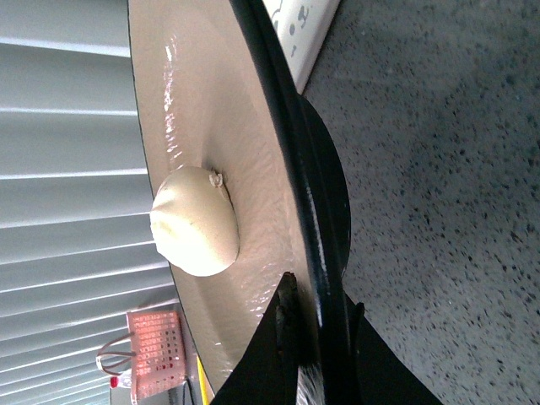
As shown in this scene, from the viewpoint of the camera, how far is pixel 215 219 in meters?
0.16

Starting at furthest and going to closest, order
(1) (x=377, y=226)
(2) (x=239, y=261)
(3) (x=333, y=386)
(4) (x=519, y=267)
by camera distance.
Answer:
1. (1) (x=377, y=226)
2. (2) (x=239, y=261)
3. (4) (x=519, y=267)
4. (3) (x=333, y=386)

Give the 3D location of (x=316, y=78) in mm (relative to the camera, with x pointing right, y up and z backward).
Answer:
(37, 101, -263)

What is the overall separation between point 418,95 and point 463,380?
0.14 meters

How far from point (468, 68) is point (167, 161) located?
0.19m

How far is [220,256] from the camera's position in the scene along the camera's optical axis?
166 mm

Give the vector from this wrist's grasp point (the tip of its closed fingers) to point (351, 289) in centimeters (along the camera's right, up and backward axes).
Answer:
(5.0, -3.7, -13.9)

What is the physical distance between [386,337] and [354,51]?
18.4cm

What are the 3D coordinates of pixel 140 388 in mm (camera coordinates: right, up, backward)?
(-391, -548, -1002)

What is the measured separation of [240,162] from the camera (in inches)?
5.94

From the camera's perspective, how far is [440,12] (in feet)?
0.52

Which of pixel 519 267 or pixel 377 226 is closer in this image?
pixel 519 267

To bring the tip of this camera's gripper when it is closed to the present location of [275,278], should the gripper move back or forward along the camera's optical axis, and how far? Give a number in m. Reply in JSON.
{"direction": "forward", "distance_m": 0.041}

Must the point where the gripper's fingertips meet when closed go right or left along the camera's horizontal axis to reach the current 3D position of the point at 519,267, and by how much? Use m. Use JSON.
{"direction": "right", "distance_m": 0.091}

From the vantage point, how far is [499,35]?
0.13m

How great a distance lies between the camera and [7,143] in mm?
615

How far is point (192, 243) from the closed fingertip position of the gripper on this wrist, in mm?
74

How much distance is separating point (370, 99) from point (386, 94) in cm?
1.5

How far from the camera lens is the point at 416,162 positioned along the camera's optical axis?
6.99 inches

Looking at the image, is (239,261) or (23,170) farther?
(23,170)

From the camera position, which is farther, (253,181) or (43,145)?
(43,145)

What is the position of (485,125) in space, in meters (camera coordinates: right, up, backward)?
(0.091, 0.035, -0.141)

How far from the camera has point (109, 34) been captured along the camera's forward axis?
504mm

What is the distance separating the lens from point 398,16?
18.2cm

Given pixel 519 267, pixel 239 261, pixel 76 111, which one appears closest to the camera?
pixel 519 267

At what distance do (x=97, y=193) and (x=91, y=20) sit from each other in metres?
0.39

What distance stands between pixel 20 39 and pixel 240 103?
513mm
